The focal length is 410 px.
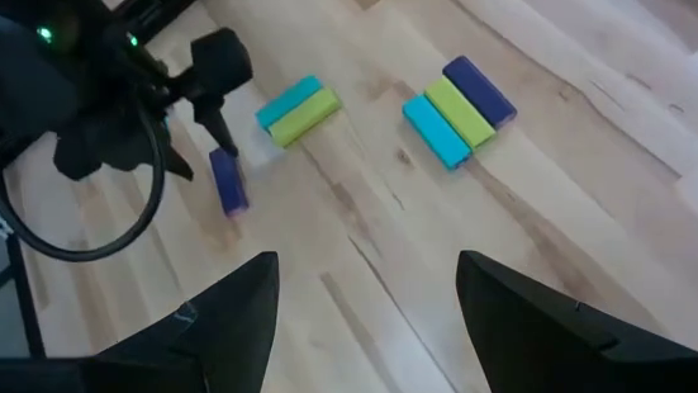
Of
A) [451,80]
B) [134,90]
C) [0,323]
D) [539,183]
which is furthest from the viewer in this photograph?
[0,323]

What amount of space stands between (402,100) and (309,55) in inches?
4.96

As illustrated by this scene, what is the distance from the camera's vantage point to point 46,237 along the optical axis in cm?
50.3

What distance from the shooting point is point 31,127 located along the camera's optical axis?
237 mm

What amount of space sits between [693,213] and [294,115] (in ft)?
1.118

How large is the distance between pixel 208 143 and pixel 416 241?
26.1cm

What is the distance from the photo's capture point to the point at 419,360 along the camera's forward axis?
328 mm

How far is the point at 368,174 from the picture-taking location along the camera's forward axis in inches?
15.38

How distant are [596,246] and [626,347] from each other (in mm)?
292

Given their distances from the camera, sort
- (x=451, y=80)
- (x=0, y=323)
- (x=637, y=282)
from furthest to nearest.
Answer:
1. (x=0, y=323)
2. (x=451, y=80)
3. (x=637, y=282)

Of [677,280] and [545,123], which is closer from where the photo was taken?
[677,280]

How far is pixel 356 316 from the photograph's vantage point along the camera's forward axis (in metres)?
0.354

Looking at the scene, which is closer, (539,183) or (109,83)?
(109,83)

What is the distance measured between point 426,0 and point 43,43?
34.5 centimetres

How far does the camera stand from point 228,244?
0.416 m

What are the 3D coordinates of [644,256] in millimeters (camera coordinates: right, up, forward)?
(215, -44, 302)

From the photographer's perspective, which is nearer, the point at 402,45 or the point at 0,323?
the point at 402,45

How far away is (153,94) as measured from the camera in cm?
30.0

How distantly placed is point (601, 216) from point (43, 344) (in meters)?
0.579

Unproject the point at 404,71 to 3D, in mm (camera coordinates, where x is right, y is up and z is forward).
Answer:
(55, 124, 411)

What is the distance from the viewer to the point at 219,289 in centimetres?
8.0

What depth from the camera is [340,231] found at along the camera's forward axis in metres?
0.383

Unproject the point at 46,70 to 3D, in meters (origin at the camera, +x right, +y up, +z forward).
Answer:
(-0.163, 0.068, 0.216)
